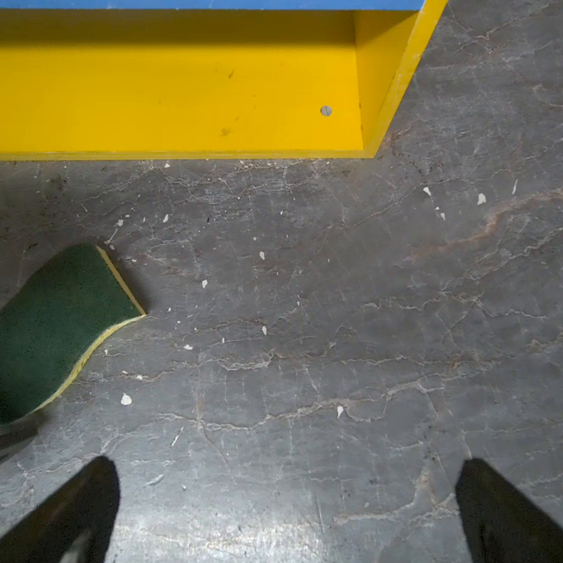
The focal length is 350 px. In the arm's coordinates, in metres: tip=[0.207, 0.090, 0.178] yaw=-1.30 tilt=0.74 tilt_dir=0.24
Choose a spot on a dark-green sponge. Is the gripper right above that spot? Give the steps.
Dark-green sponge: at (28, 352)
Spot straight below the gripper: (288, 413)
Error right in the image ≈ -0.187 m
Error up in the image ≈ 0.038 m
Image right, in the arm's axes = (cos(yaw), sin(yaw)) = (cos(-1.30), sin(-1.30)) = (0.267, -0.964)
Image up, in the arm's axes = (-sin(yaw), cos(yaw)) = (0.964, 0.267)
Move = error right × image right + error up × image up = -0.187 × (0.267, -0.964) + 0.038 × (0.964, 0.267) = (-0.013, 0.190) m
New position = tip + move = (0.207, 0.090) + (-0.013, 0.190) = (0.194, 0.280) m
Length of the move = √((-0.013)² + 0.190²) = 0.190 m
Lined up (within 0.02 m)? 0.190 ≥ 0.02, so no
